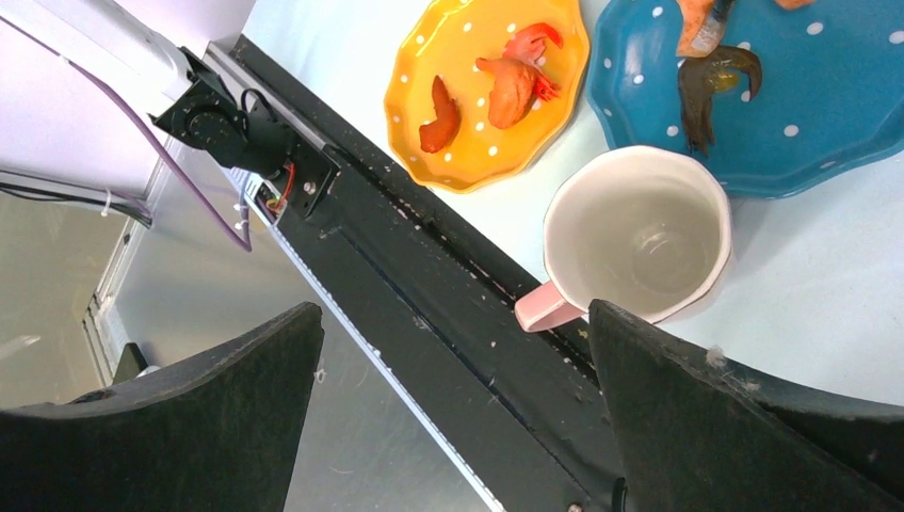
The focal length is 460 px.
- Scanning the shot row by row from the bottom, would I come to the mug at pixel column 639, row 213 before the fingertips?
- no
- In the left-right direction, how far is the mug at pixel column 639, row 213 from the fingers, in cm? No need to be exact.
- 11 cm right
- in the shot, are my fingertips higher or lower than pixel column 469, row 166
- lower
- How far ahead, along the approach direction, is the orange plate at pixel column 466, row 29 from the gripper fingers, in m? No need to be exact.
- 0.34 m
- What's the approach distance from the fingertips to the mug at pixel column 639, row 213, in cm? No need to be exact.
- 11 cm
